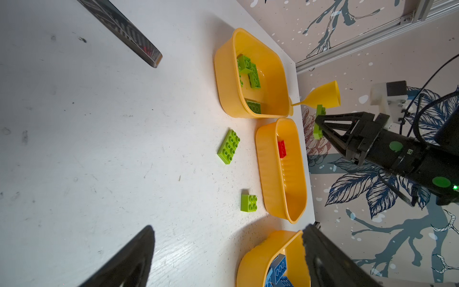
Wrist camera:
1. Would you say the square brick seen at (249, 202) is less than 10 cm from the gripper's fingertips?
no
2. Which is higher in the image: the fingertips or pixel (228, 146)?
pixel (228, 146)
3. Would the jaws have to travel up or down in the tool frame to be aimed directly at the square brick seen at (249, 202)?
down
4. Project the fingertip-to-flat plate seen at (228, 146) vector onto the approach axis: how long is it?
22.5 cm
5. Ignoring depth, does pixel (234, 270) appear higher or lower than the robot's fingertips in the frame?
lower
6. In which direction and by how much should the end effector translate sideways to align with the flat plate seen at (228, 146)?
0.4 cm to the right
